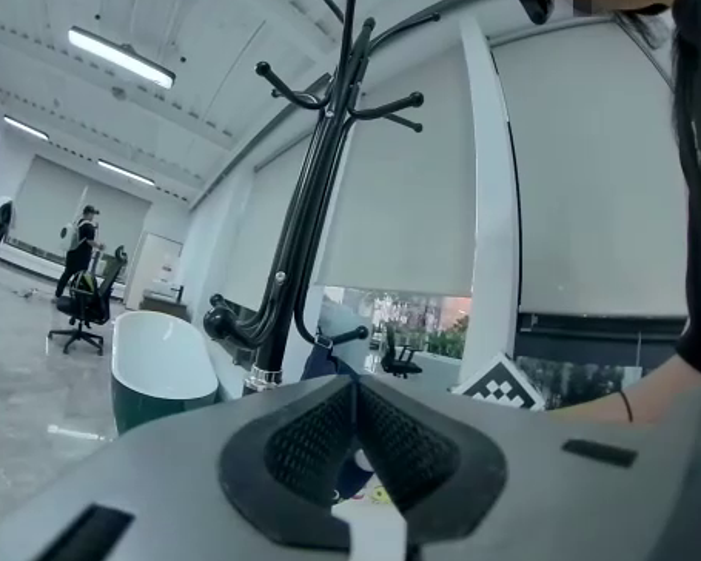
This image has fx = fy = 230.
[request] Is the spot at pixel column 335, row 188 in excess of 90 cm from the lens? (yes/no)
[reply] yes
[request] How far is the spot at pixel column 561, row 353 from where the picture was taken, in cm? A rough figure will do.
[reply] 55 cm
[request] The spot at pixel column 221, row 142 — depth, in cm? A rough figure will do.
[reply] 250 cm
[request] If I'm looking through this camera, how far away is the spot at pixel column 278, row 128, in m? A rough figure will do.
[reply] 2.06 m
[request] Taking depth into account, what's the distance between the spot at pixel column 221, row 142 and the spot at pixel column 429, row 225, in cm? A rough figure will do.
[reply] 305 cm
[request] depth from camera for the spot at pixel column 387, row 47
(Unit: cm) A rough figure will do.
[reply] 108 cm
